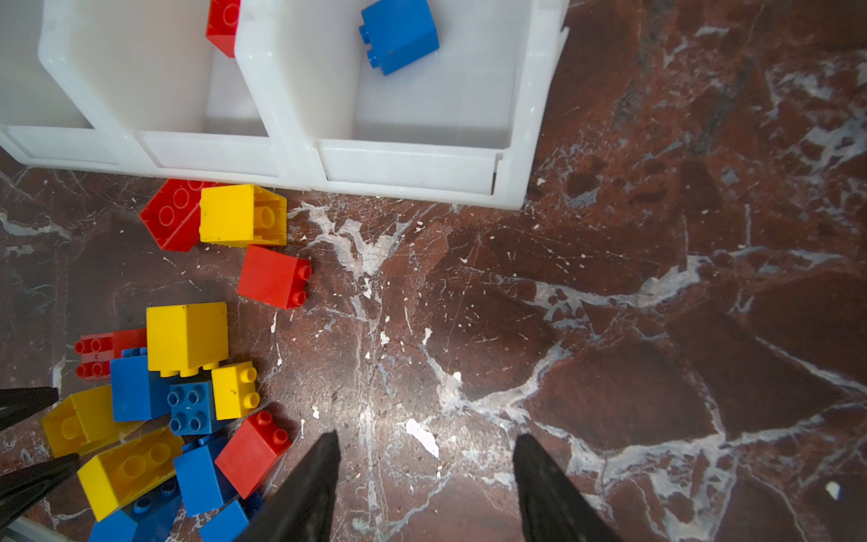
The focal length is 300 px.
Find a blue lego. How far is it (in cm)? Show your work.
Position in the image: (398, 29)
Endpoints: (365, 43), (433, 21)
Span in the image = √((433 - 365)² + (43 - 21)²) = 71 px
True span ≈ 4.2 cm
Depth = focal length · true span / span in the image = 300 · 4.2 / 71 = 17.7 cm
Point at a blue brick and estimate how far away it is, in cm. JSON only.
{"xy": [191, 398], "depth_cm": 20.1}
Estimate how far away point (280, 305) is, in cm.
19.6
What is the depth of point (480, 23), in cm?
18.7
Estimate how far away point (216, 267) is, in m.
0.226
